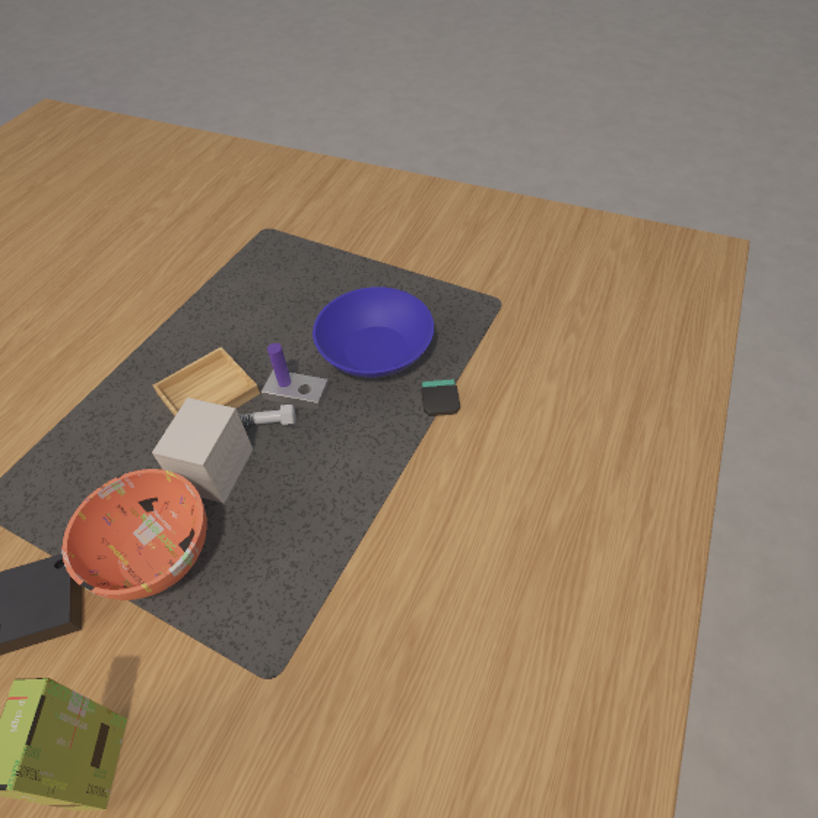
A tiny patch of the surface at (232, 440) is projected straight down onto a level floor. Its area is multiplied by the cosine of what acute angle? 90°
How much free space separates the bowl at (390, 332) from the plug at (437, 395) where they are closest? 2.1 centimeters
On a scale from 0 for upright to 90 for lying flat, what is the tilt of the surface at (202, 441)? 90°
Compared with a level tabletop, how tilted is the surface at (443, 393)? 1°
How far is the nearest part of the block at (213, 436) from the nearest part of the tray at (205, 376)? 1.5 centimeters
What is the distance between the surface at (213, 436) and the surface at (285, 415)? 8.6 centimeters
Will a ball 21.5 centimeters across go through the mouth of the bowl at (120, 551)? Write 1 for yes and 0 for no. 0
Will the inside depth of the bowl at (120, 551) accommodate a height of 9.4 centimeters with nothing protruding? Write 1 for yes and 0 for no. 0
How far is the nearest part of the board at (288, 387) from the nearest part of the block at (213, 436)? 6.0 centimeters
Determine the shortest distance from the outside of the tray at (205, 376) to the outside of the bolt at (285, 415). 0.5 centimeters
